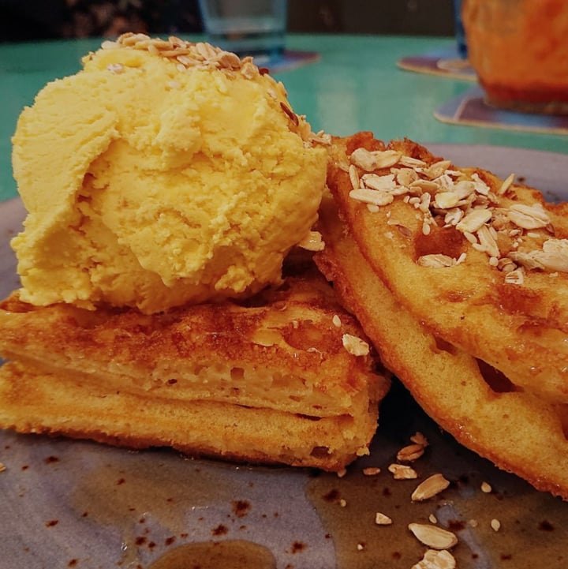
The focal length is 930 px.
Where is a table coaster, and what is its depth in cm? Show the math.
Location: (439, 65)
Endpoints: (398, 60), (472, 69)
Span in pixels = √((472 − 398)² + (69 − 60)²) = 75 px
Actual span ≈ 6.5 cm
Distance from the camera = focal length × actual span ÷ span in pixels = 930 × 6.5 ÷ 75 = 80.6 cm
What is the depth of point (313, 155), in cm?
38.4
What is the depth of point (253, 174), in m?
0.378
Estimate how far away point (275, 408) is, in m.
0.376
